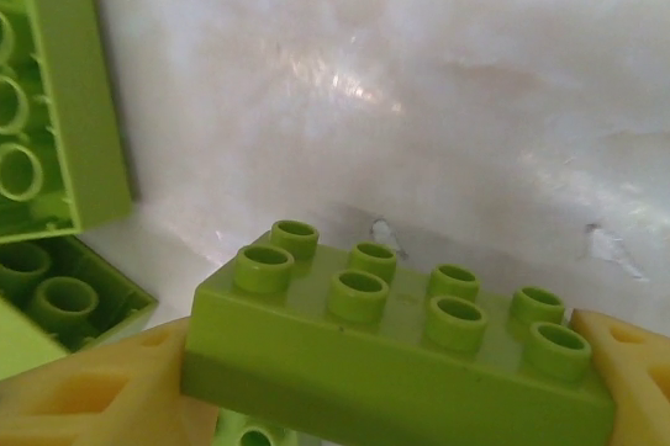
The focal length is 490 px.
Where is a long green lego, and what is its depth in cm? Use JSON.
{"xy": [364, 352], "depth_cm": 6.8}
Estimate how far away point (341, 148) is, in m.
0.121
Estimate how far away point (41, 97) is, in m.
0.113
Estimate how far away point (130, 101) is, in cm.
12.8
